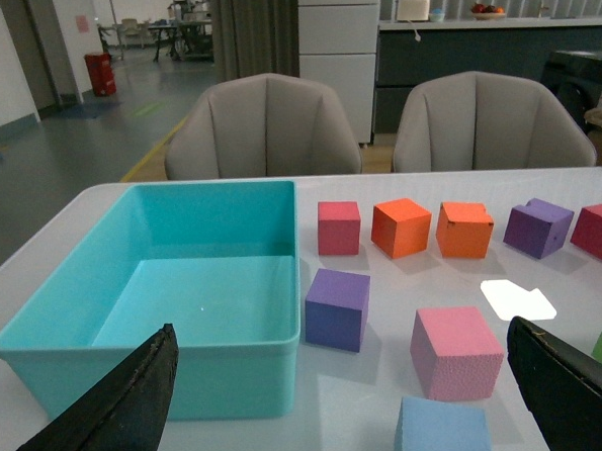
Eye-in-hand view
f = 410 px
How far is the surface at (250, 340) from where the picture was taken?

17.4 inches

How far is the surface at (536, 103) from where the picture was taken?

40.4 inches

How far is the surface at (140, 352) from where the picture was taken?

3.4 inches

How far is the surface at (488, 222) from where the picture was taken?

21.4 inches

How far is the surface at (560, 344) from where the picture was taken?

3.4 inches

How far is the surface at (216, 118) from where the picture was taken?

40.4 inches

